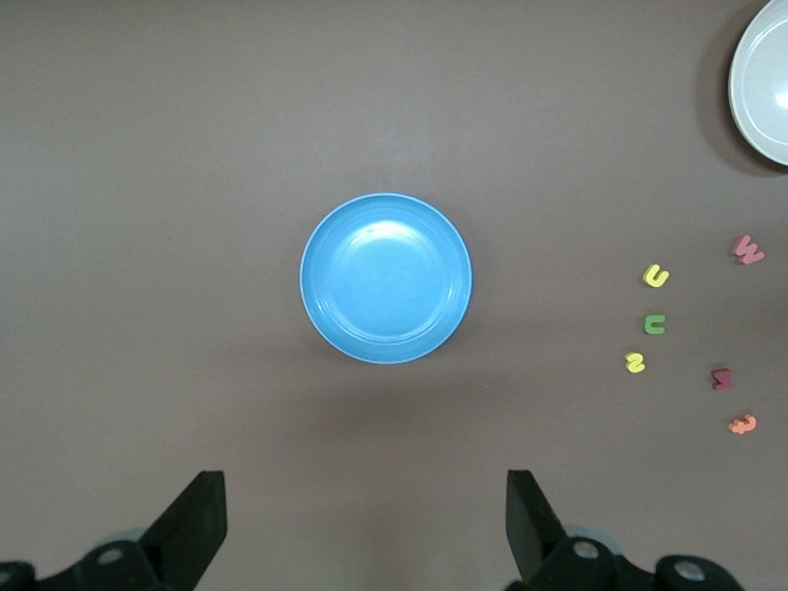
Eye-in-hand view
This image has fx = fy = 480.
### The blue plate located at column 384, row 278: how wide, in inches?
It's about 7.8 inches across.

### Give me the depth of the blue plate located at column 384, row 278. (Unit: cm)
The blue plate located at column 384, row 278 sits about 56.9 centimeters away.

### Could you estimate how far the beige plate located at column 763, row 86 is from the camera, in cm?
The depth is 53.2 centimeters.

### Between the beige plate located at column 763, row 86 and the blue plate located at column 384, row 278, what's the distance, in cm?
Close to 47.9 centimeters.

